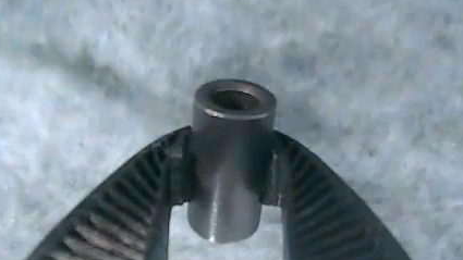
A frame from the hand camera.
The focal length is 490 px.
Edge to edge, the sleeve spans 2 centimetres.
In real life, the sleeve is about 4 centimetres long.
